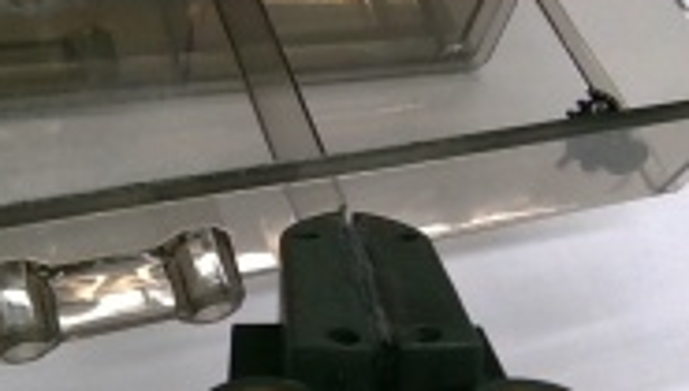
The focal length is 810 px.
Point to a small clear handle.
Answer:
(102, 296)

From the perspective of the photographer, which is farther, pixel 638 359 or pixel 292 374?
pixel 638 359

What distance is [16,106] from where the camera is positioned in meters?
0.173

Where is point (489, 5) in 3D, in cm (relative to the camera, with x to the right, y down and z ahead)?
(3.5, -4.6, 20.4)

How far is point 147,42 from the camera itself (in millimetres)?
175

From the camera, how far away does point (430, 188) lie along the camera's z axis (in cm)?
10.7

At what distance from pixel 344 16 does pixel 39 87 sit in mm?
70

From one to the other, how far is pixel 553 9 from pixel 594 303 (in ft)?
0.215

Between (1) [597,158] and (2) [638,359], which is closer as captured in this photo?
(1) [597,158]

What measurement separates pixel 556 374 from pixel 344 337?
0.100m

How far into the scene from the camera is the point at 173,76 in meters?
0.185

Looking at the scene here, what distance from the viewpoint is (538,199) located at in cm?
13.1

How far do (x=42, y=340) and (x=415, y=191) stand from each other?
0.051 m

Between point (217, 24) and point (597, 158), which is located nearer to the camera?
point (597, 158)

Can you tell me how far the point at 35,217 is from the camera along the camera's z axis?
96 millimetres

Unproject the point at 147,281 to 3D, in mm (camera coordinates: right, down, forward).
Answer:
(-25, 11, 99)

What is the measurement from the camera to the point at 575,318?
179 millimetres

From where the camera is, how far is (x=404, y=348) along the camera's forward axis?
0.080 metres
